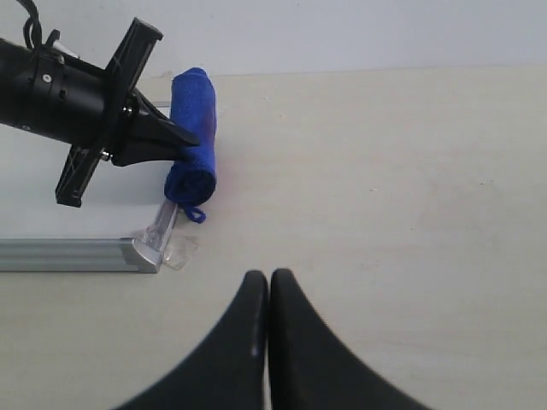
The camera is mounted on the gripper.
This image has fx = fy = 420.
more distant of the spot at pixel column 332, row 25 / the spot at pixel column 31, row 277 - The spot at pixel column 332, row 25.
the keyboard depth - Not visible.
depth at the blue cloth - 44.0 cm.
point-to-point distance the spot at pixel column 179, row 82–the spot at pixel column 186, row 383 - 43.4 cm.
